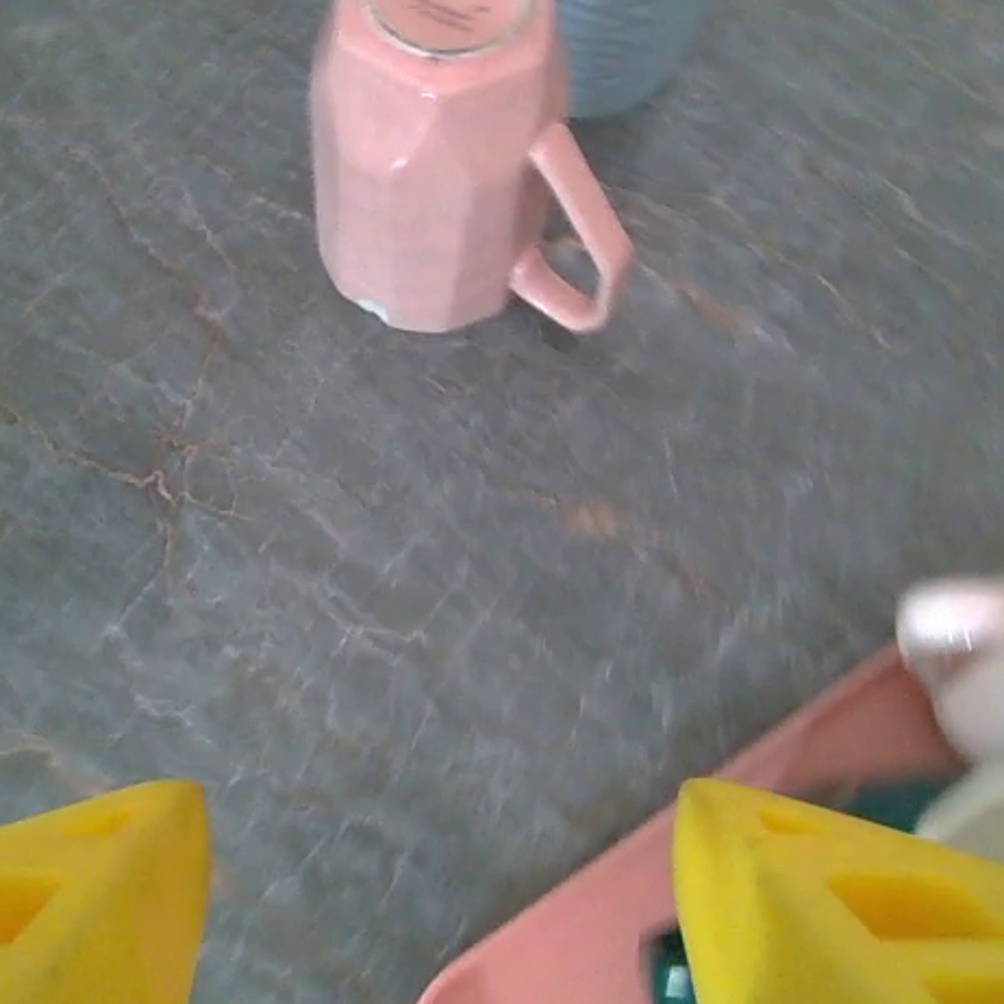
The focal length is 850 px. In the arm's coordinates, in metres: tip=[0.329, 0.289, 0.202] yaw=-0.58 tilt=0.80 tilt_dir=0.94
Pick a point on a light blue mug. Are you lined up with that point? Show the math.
Light blue mug: at (626, 35)
Spot straight below the gripper: (409, 812)
Gap right in the picture: about 0.076 m
Gap up in the picture: about 0.267 m
Picture right, in the arm's axes = (cos(yaw), sin(yaw)) = (cos(-0.58), sin(-0.58)) = (0.836, -0.548)
Picture up, in the arm's axes = (-sin(yaw), cos(yaw)) = (0.548, 0.836)
Move = gap right * picture right + gap up * picture up = 0.076 * (0.836, -0.548) + 0.267 * (0.548, 0.836) = (0.210, 0.182) m
Goal = tip + move = (0.329, 0.289) + (0.210, 0.182) = (0.539, 0.471) m
Distance to move = sqrt(0.210^2 + 0.182^2) = 0.278 m
Lined up (within 0.02 m)? 0.278 >= 0.02, so no
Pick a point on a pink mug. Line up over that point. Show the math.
Pink mug: at (446, 151)
Spot straight below the gripper: (409, 812)
Gap right in the picture: about 0.007 m
Gap up in the picture: about 0.172 m
Picture right, in the arm's axes = (cos(yaw), sin(yaw)) = (cos(-0.58), sin(-0.58)) = (0.836, -0.548)
Picture up, in the arm's axes = (-sin(yaw), cos(yaw)) = (0.548, 0.836)
Move = gap right * picture right + gap up * picture up = 0.007 * (0.836, -0.548) + 0.172 * (0.548, 0.836) = (0.100, 0.140) m
Goal = tip + move = (0.329, 0.289) + (0.100, 0.140) = (0.429, 0.429) m
Distance to move = sqrt(0.100^2 + 0.140^2) = 0.172 m
Lined up before moving (within 0.02 m)? 0.172 >= 0.02, so no
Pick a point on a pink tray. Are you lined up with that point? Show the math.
Pink tray: at (563, 965)
Spot straight below the gripper: (409, 812)
Gap right in the picture: about 0.047 m
Gap up in the picture: about -0.044 m
Picture right, in the arm's axes = (cos(yaw), sin(yaw)) = (cos(-0.58), sin(-0.58)) = (0.836, -0.548)
Picture up, in the arm's axes = (-sin(yaw), cos(yaw)) = (0.548, 0.836)
Move = gap right * picture right + gap up * picture up = 0.047 * (0.836, -0.548) + (-0.044) * (0.548, 0.836) = (0.015, -0.063) m
Goal = tip + move = (0.329, 0.289) + (0.015, -0.063) = (0.344, 0.226) m
Distance to move = sqrt(0.015^2 + (-0.063)^2) = 0.065 m
Lined up (within 0.02 m)? 0.065 >= 0.02, so no
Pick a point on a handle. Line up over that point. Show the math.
Handle: at (553, 155)
Spot straight below the gripper: (409, 812)
Gap right in the picture: about 0.039 m
Gap up in the picture: about 0.180 m
Picture right, in the arm's axes = (cos(yaw), sin(yaw)) = (cos(-0.58), sin(-0.58)) = (0.836, -0.548)
Picture up, in the arm's axes = (-sin(yaw), cos(yaw)) = (0.548, 0.836)
Move = gap right * picture right + gap up * picture up = 0.039 * (0.836, -0.548) + 0.180 * (0.548, 0.836) = (0.131, 0.129) m
Goal = tip + move = (0.329, 0.289) + (0.131, 0.129) = (0.460, 0.418) m
Distance to move = sqrt(0.131^2 + 0.129^2) = 0.184 m
Lined up before moving (within 0.02 m)? 0.184 >= 0.02, so no
